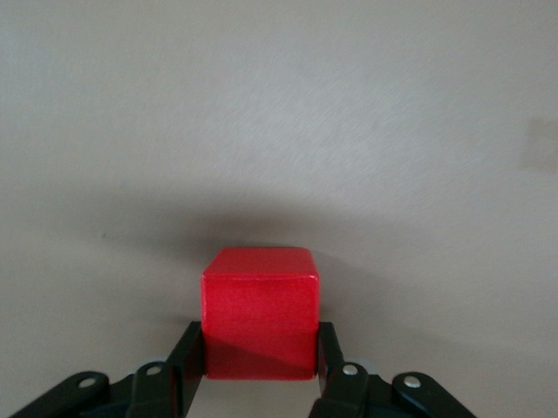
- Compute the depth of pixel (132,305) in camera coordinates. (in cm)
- 18 cm
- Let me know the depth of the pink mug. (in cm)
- Not in the image
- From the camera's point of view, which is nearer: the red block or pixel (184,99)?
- The red block
